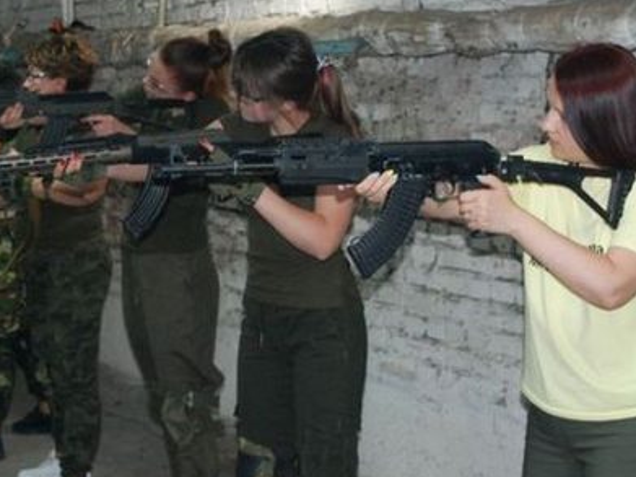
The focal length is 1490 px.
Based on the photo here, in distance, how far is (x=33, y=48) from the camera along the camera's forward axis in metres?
5.45

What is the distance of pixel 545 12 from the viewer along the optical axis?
188 inches

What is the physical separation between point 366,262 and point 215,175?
0.43 metres

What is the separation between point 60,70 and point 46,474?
167cm

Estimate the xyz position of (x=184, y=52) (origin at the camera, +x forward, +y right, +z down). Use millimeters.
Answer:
(4779, -428, -595)

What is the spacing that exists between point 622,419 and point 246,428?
48.7 inches

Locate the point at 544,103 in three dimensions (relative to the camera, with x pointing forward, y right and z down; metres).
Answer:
(4.93, 0.74, -0.44)

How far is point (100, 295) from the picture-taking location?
5343 mm

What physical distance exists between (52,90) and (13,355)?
1346 millimetres

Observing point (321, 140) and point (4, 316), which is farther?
point (4, 316)

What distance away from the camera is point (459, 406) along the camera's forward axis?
537 centimetres

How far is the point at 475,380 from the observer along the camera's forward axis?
17.4ft

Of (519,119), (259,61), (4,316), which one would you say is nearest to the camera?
(259,61)

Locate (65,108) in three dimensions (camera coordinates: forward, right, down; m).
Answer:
(4.97, -0.84, -0.44)

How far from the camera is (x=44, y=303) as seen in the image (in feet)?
17.5

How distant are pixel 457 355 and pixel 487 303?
0.84 ft

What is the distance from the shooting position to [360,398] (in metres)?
3.98

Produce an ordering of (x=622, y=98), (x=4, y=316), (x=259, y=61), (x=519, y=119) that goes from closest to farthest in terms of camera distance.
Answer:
(x=622, y=98) < (x=259, y=61) < (x=519, y=119) < (x=4, y=316)

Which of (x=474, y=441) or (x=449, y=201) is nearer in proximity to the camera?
(x=449, y=201)

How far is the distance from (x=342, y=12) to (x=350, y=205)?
226 centimetres

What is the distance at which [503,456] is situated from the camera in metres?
5.15

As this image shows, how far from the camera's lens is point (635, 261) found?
122 inches

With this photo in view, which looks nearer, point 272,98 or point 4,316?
point 272,98
